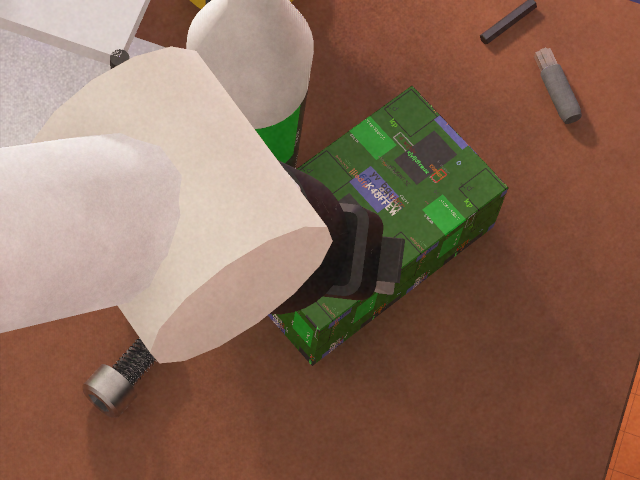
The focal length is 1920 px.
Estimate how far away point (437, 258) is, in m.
1.271
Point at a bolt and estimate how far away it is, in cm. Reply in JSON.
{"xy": [118, 380], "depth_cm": 121.5}
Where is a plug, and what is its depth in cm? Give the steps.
Location: (558, 86)
Edges: (540, 49), (574, 121)
Apparent size = √((574 − 540)² + (121 − 49)²) = 80 px
True size ≈ 5.9 cm
Depth = focal length × true size / apparent size = 1920 × 5.9 / 80 = 141.6 cm
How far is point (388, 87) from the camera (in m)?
1.352
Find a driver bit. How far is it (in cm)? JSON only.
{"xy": [508, 21], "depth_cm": 137.3}
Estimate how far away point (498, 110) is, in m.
1.351
